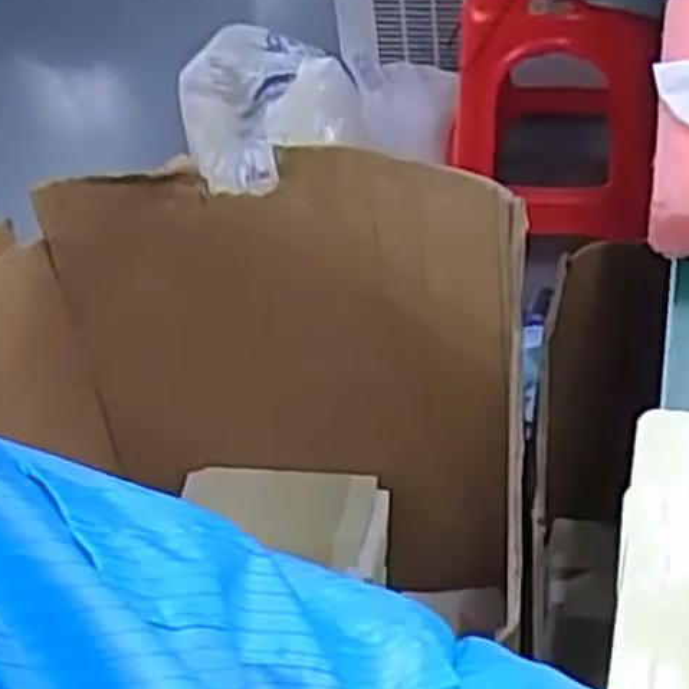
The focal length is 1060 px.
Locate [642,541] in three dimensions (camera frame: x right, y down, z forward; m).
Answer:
(0.115, 0.076, 0.400)

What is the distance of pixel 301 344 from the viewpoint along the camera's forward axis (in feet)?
3.53

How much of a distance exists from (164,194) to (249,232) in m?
0.08

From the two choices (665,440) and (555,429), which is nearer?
(665,440)

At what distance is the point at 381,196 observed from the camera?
37.59 inches

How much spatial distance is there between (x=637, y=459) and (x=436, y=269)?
55.3cm

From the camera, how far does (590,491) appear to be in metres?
1.05

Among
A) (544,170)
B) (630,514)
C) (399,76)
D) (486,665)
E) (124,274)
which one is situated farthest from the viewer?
(544,170)

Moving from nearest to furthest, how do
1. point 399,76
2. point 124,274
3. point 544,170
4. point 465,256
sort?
point 465,256 → point 124,274 → point 399,76 → point 544,170

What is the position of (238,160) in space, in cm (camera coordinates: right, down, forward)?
(-16.8, -29.2, 171.6)

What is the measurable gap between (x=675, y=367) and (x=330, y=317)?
1.722 feet

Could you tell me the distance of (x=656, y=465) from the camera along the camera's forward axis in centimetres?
42.8

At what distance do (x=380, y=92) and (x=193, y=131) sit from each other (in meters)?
0.32

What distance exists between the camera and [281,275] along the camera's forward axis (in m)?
1.03

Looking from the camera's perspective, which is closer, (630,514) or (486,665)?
(486,665)

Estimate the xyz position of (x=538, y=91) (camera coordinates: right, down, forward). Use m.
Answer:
(0.355, -0.462, 1.949)

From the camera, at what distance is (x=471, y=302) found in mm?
982

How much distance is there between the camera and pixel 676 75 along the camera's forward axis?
2.045ft

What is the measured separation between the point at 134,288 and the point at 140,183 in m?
0.13

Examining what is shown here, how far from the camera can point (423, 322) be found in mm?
1022

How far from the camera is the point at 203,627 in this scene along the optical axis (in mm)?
250

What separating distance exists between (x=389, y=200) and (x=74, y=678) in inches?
29.81

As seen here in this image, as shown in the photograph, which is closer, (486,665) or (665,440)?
(486,665)
